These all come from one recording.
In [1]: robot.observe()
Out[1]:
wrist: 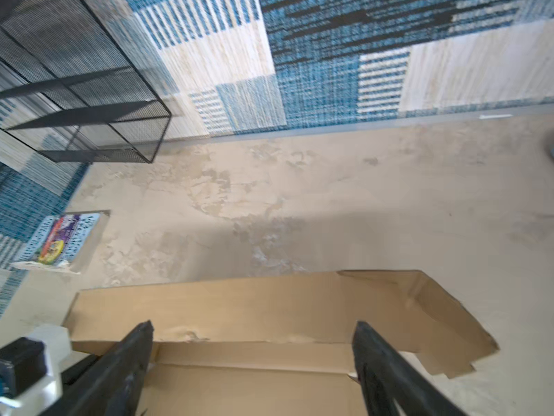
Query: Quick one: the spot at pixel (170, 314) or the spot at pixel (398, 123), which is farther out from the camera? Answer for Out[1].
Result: The spot at pixel (398, 123).
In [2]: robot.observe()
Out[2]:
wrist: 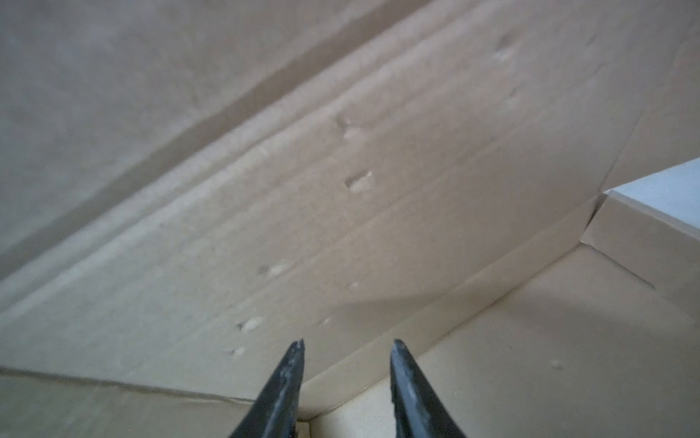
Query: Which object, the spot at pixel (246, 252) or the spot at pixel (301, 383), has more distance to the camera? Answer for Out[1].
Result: The spot at pixel (246, 252).
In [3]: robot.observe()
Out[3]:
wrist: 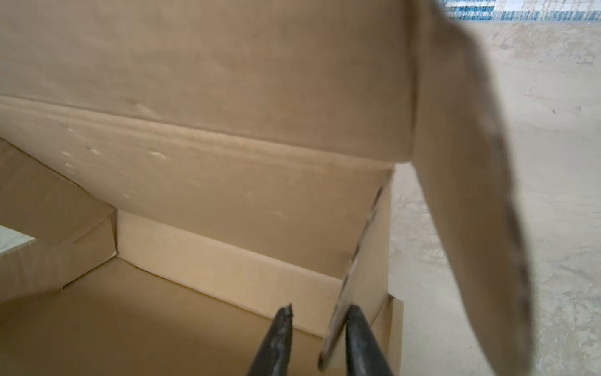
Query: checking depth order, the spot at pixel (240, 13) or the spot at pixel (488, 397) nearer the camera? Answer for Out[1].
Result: The spot at pixel (488, 397).
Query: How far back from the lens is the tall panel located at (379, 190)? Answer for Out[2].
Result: 7.9 cm.
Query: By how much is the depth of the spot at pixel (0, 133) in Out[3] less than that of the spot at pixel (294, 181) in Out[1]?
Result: 23.8 cm.
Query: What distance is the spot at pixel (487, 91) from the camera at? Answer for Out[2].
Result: 7.1 cm.
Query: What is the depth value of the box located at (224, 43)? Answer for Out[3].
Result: 5.9 cm.
